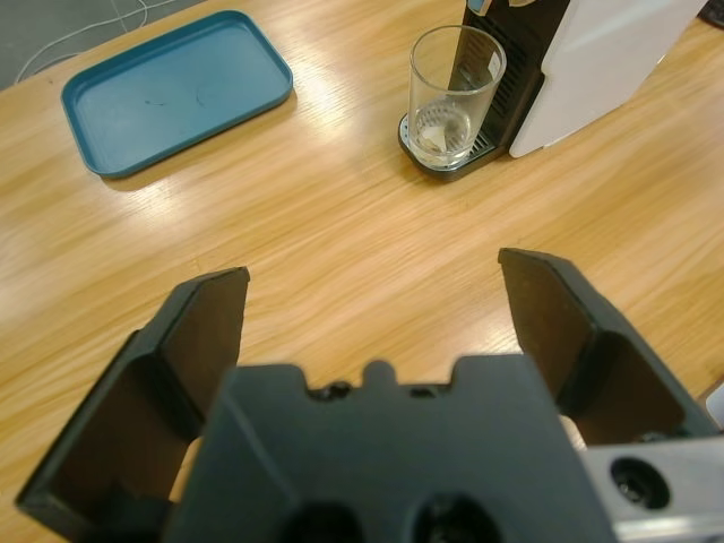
deeper of the point at x=402, y=453 and the coffee at x=444, y=132 = The coffee at x=444, y=132.
the point at x=609, y=329 camera depth = 7.2 cm.
depth of the point at x=586, y=251 = 32.2 cm.
closer to camera (the point at x=324, y=49 vs the point at x=475, y=57) = The point at x=475, y=57.
which farther the point at x=71, y=518 vs the point at x=26, y=266 = The point at x=26, y=266.
